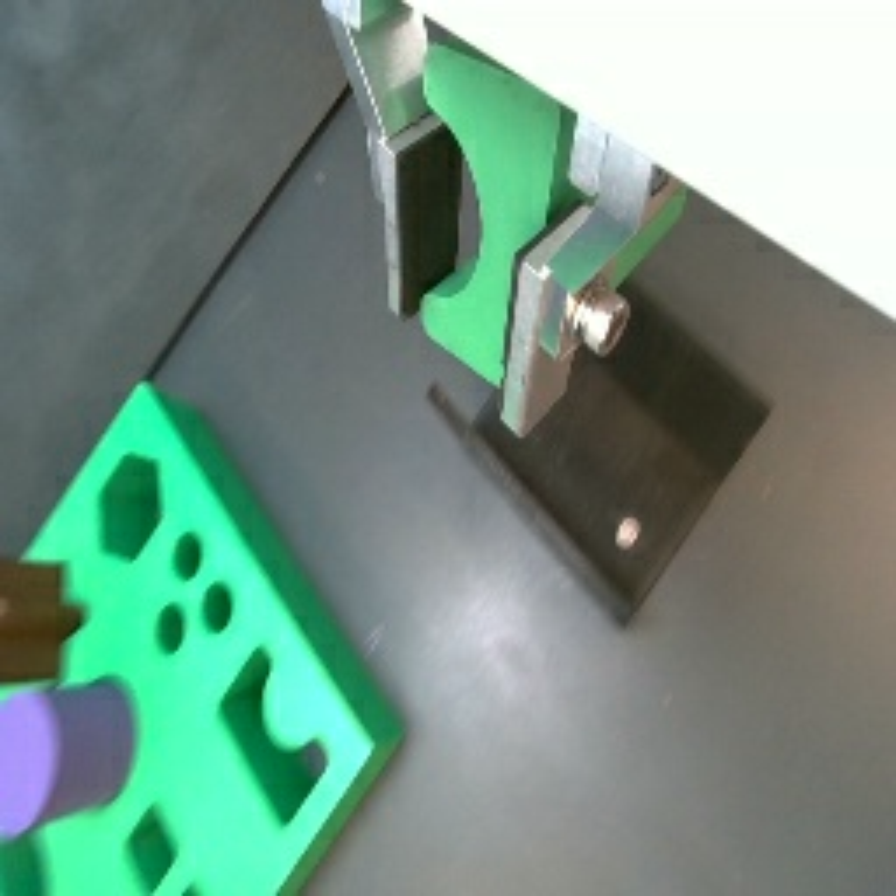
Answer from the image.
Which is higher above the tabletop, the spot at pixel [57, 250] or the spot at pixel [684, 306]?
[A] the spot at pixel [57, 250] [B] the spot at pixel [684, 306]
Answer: A
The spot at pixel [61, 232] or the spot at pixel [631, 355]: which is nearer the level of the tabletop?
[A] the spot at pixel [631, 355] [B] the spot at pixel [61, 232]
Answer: A
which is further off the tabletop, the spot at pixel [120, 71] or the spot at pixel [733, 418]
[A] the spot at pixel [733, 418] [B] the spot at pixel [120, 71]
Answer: B
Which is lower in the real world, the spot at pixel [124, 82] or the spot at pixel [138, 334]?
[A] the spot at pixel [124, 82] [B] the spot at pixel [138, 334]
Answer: B
